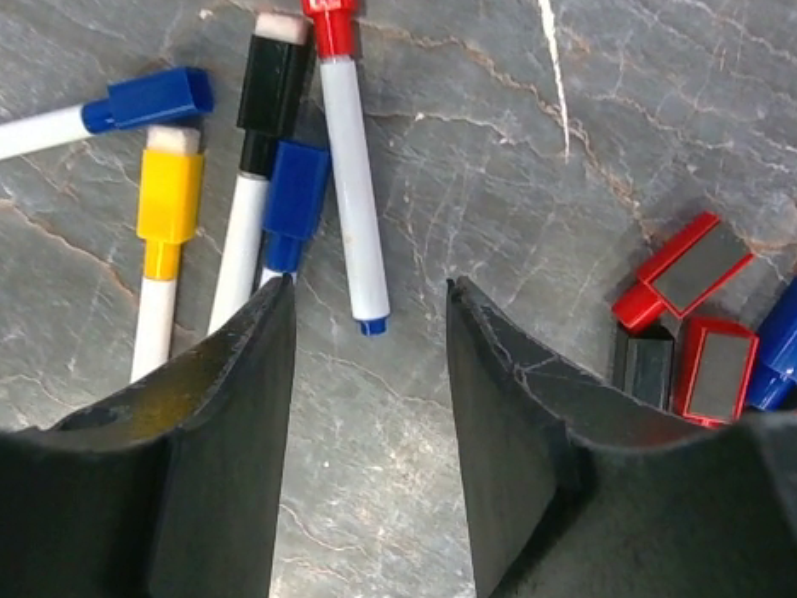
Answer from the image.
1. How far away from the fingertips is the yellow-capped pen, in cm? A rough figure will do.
6
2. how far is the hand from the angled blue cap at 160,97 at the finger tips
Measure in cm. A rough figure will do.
7
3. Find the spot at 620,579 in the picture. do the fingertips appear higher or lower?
higher
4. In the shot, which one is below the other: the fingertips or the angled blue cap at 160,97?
the fingertips
